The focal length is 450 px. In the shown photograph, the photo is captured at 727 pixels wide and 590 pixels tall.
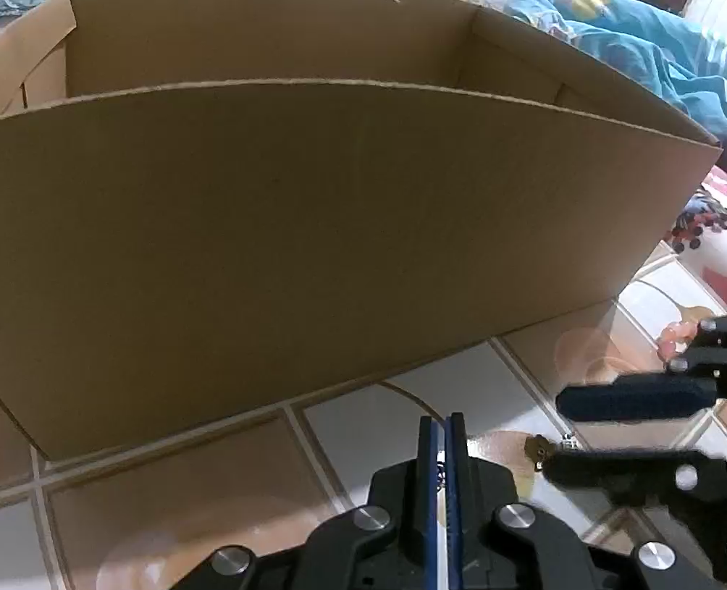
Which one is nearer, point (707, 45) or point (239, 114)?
point (239, 114)

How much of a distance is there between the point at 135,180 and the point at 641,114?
24.4 centimetres

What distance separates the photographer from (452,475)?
0.090 m

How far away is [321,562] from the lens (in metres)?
0.065

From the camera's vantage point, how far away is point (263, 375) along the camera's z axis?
5.34 inches

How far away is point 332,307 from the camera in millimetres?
124

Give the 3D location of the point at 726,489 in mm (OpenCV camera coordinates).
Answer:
(97, 53, 82)

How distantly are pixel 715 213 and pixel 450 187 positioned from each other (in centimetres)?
36.0

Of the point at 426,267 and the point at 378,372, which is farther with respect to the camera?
the point at 378,372

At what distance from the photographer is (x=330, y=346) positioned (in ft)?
0.459

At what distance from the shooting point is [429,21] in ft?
0.929

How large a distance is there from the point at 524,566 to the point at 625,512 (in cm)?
11.2

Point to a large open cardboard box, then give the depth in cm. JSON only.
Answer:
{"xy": [288, 242], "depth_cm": 9.9}

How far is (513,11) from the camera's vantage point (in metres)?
0.712

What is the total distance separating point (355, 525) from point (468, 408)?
0.327ft

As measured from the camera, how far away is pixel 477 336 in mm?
184

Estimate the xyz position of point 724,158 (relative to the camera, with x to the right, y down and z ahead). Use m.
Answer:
(0.546, -0.229, 0.499)

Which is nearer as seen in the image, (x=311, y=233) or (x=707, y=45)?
(x=311, y=233)

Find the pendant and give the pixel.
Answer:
(538,449)

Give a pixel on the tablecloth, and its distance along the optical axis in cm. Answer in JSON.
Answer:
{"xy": [143, 488], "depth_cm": 12.1}
